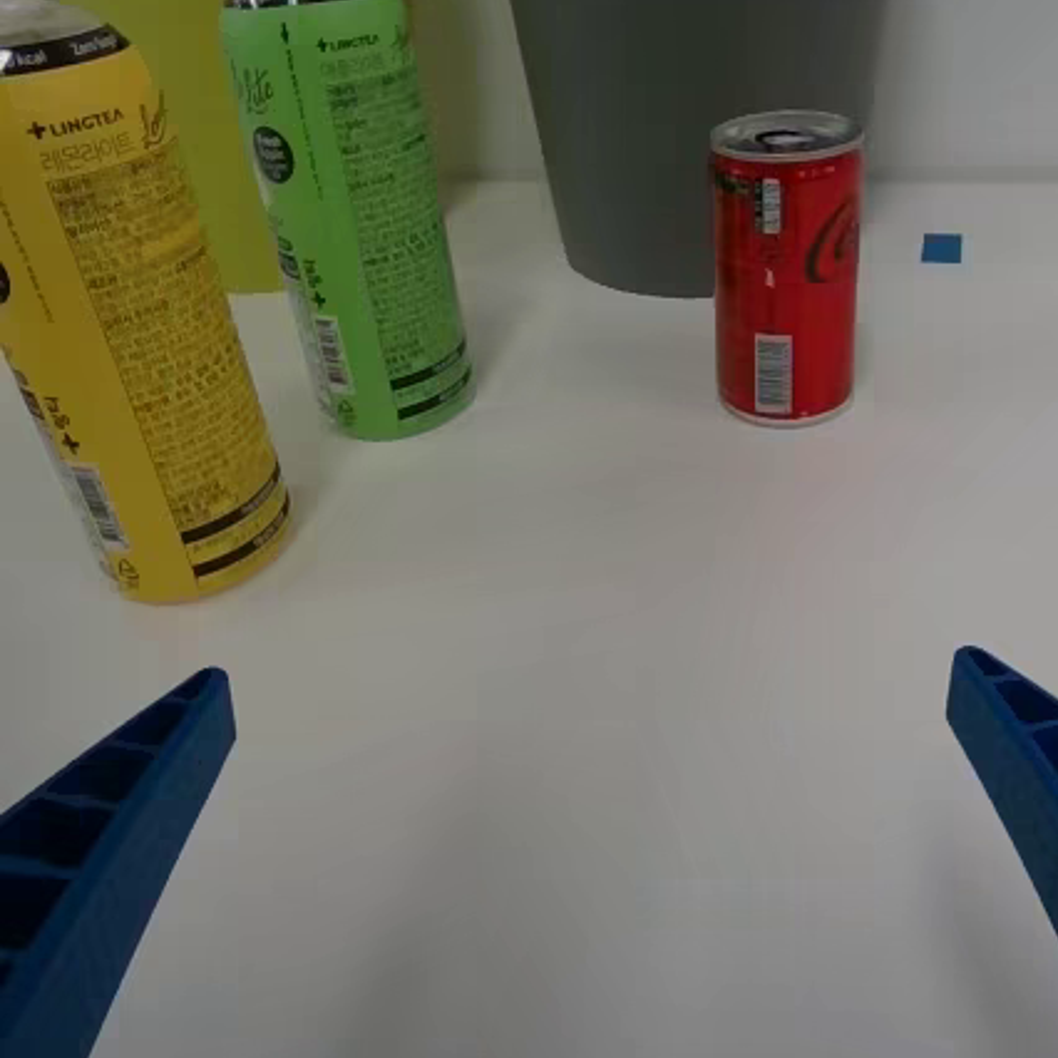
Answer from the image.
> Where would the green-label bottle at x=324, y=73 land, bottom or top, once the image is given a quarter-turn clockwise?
top
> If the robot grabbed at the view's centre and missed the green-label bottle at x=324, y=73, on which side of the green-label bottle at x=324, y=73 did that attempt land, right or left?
right
